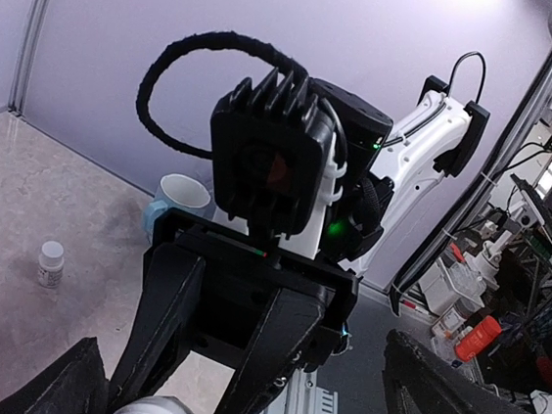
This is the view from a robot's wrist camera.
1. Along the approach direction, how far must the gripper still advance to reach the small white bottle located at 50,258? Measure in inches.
9.2 in
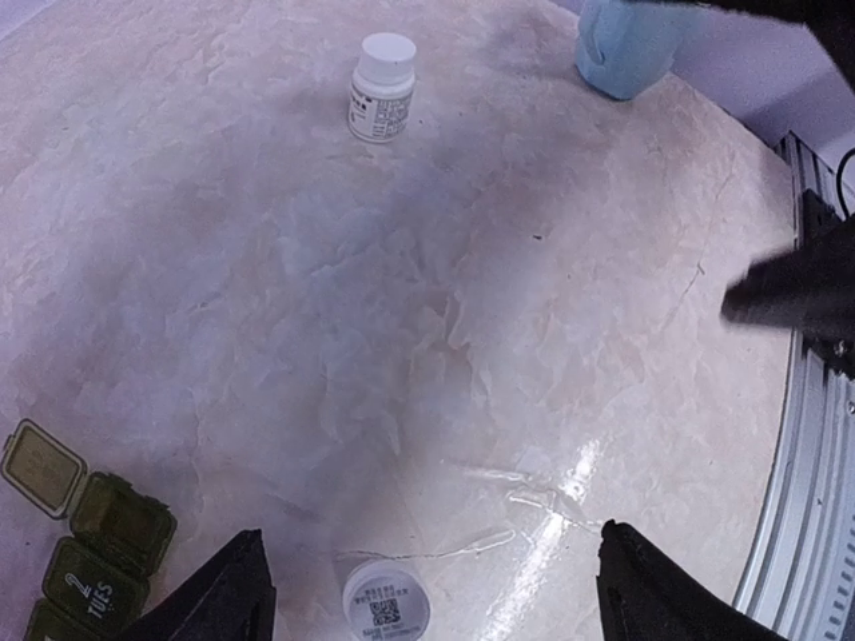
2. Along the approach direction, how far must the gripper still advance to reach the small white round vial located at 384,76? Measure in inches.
7.4 in
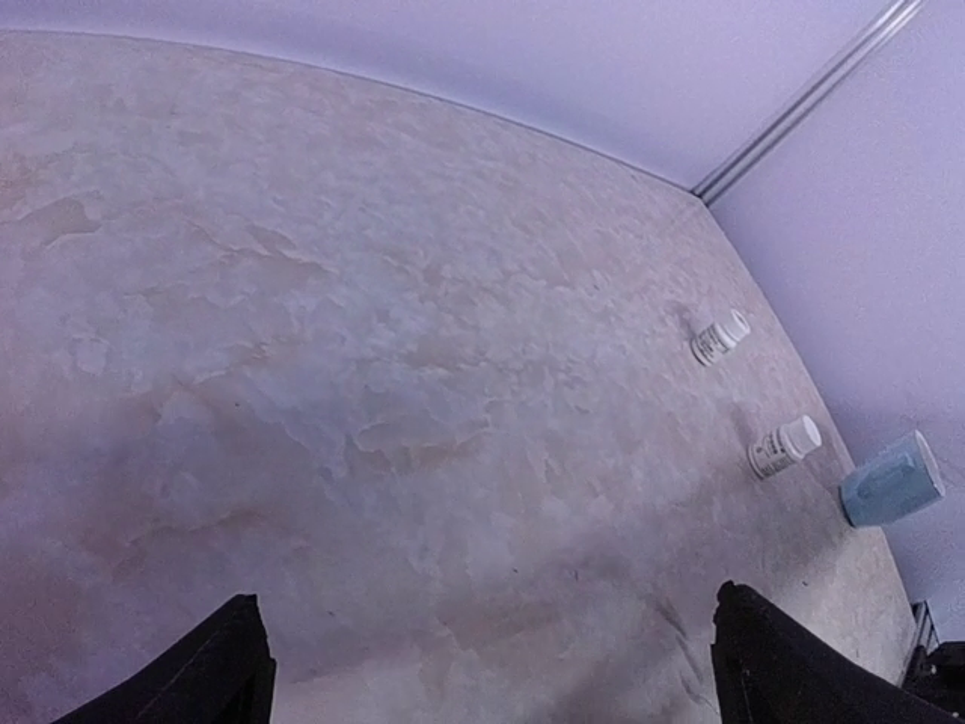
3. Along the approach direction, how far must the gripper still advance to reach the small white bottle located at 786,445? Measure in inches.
9.9 in
